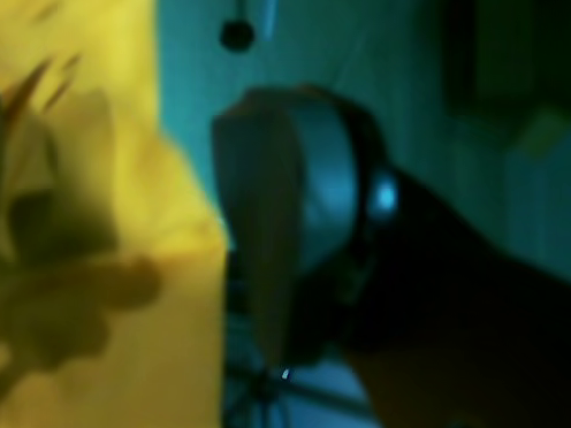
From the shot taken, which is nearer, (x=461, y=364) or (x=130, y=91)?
(x=461, y=364)

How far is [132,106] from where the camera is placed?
23.1 centimetres

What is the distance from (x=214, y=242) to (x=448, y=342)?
0.162 m

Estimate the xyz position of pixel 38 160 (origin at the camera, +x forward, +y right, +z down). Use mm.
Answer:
(196, -82, -18)

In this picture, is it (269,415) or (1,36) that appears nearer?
(1,36)

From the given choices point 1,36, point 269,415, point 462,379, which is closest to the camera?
point 462,379

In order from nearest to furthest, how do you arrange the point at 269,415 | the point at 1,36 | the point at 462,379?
the point at 462,379, the point at 1,36, the point at 269,415

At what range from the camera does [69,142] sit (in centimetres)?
20.3

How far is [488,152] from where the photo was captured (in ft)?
7.255

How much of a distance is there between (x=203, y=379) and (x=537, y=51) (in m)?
1.998

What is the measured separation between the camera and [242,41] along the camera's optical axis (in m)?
1.411

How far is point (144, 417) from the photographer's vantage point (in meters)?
0.213

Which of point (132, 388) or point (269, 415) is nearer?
point (132, 388)

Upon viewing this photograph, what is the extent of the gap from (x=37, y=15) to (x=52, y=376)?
119 mm

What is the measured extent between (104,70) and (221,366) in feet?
0.388

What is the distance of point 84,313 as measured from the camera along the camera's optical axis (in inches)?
7.74

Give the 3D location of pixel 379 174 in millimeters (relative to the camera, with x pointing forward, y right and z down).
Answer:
(84, 11, -5)

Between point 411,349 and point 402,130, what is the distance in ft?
6.006

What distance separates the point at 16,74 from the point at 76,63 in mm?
25

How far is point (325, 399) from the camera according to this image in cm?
27.4

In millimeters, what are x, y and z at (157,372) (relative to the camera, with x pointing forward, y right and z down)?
(216, -45, 55)

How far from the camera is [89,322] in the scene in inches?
7.77

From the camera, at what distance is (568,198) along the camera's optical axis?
231.7 centimetres
